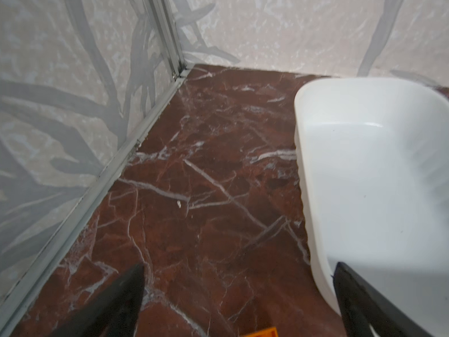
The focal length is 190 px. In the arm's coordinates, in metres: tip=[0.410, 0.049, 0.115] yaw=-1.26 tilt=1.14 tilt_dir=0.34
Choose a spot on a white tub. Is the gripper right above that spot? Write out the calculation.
White tub: pixel (408, 186)
Spot straight below the gripper: (244, 300)
Gap right in the image ≈ 0.192 m
Gap up in the image ≈ 0.098 m
Image right, in the arm's axes = (cos(yaw), sin(yaw)) = (cos(-1.26), sin(-1.26)) = (0.306, -0.952)
Image up, in the arm's axes = (-sin(yaw), cos(yaw)) = (0.952, 0.306)
Move = gap right × image right + gap up × image up = 0.192 × (0.306, -0.952) + 0.098 × (0.952, 0.306) = (0.152, -0.153) m
New position = tip + move = (0.410, 0.049) + (0.152, -0.153) = (0.562, -0.104) m
Distance to move = √(0.152² + (-0.153)²) = 0.216 m
Lined up (within 0.02 m)? 0.216 ≥ 0.02, so no
